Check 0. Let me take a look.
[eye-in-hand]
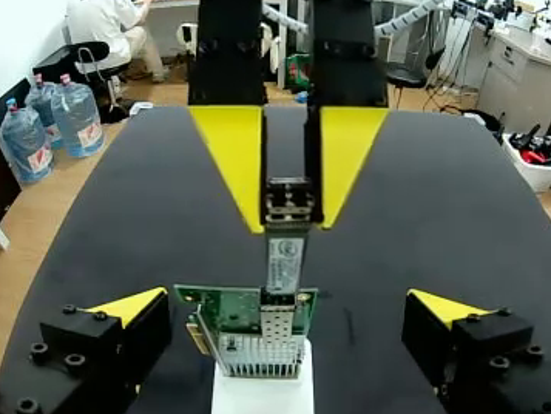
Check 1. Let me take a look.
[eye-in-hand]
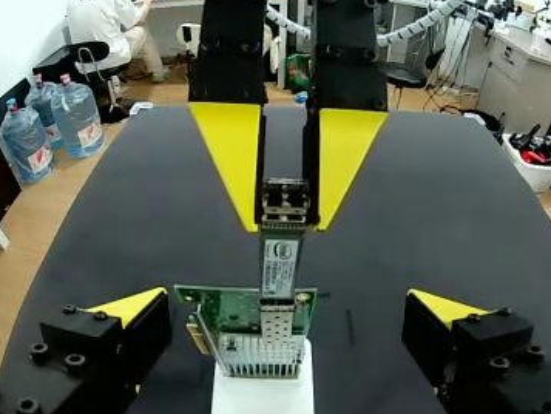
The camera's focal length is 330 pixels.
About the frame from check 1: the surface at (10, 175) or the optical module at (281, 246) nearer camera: The optical module at (281, 246).
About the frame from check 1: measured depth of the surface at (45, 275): 30 centimeters.
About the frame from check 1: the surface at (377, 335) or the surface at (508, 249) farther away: The surface at (508, 249).
